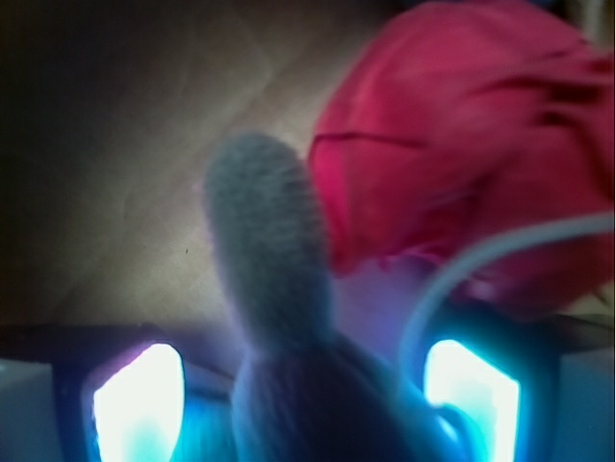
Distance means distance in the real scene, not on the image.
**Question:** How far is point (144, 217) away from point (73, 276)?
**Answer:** Roughly 22 millimeters.

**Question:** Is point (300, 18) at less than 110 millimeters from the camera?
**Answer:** Yes

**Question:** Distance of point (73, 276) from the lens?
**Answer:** 73 millimeters.

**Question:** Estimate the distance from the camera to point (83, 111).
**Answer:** Close to 64 millimeters.

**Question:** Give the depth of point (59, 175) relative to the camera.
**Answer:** It's about 65 millimeters away.

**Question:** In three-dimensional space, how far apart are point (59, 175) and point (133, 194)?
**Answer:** I get 16 millimeters.

